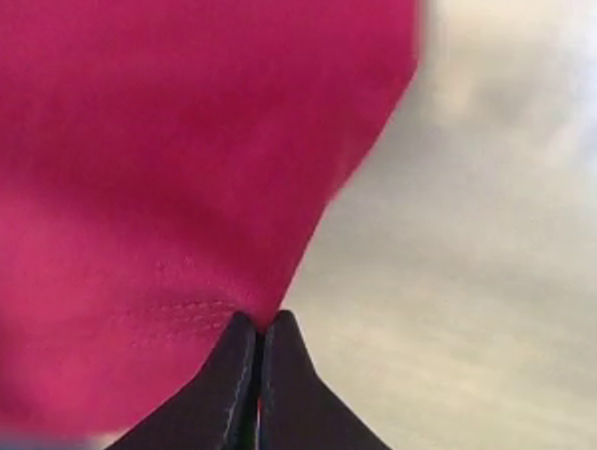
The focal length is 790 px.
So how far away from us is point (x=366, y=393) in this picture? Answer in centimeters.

Approx. 26.9 centimeters.

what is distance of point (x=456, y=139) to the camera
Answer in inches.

Approx. 8.6 inches.

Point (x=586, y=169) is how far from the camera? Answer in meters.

Approx. 0.215 meters.

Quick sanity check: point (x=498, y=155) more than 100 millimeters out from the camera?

Yep.

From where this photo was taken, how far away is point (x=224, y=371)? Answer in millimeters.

Approx. 112 millimeters.

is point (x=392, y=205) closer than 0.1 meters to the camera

Nope.

